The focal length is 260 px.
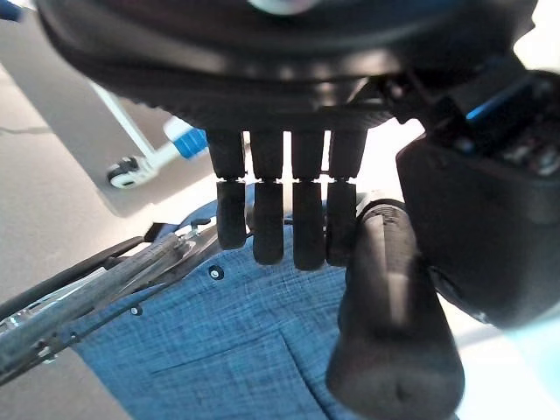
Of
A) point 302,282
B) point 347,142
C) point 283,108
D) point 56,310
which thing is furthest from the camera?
point 302,282

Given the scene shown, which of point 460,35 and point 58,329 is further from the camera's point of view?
point 58,329

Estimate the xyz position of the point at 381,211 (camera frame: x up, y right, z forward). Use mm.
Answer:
(4, 38, 112)

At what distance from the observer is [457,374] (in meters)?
0.067

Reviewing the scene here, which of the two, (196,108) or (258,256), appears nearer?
(196,108)

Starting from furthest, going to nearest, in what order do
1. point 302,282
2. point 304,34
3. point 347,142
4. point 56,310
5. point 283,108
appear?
1. point 302,282
2. point 56,310
3. point 347,142
4. point 283,108
5. point 304,34

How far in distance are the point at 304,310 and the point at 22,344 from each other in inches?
8.86

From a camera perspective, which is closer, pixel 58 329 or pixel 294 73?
pixel 294 73

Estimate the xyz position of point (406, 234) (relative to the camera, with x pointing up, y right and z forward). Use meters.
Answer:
(-0.005, 0.040, 0.092)

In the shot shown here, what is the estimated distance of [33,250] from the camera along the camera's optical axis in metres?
0.636

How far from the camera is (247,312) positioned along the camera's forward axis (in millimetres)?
289

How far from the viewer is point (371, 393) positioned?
0.071m

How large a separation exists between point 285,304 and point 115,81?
10.07 inches

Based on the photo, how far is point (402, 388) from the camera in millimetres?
69

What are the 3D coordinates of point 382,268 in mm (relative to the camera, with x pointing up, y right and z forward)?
(-16, 30, 87)

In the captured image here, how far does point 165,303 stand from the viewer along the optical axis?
0.948 feet

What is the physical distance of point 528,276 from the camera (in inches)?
2.31

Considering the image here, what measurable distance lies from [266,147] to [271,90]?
1.76 inches

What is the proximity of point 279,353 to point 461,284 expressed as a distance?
263mm

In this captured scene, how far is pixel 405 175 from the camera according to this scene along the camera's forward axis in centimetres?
7.2

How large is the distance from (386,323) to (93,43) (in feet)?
0.309

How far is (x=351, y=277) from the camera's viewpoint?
93 millimetres
